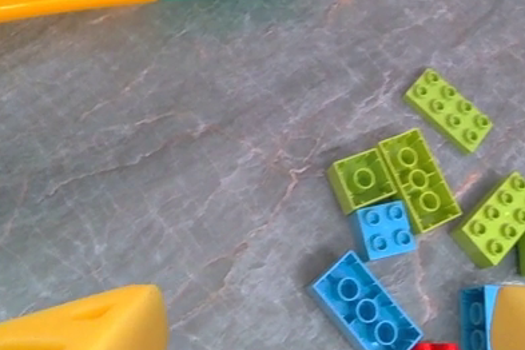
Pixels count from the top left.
Rotate the picture so its right edge becomes the top. Is the blue brick located at column 356, row 301 now below or above the blue lego located at column 477, row 299?
below
If the two vertical halves of the frame changed places, would the blue lego located at column 477, row 299 be found to the right of the centre line?
no
In OpenGL-style texture coordinates with v = 0 at the bottom of the image, which has the greater v, the lime green lego located at column 432, row 96 or the blue brick located at column 356, row 301?
the lime green lego
With y measured upward from the image's bottom edge, which of the lime green lego located at column 432, row 96 or the blue brick located at column 356, row 301 comes first when sorting by y descending?
the lime green lego
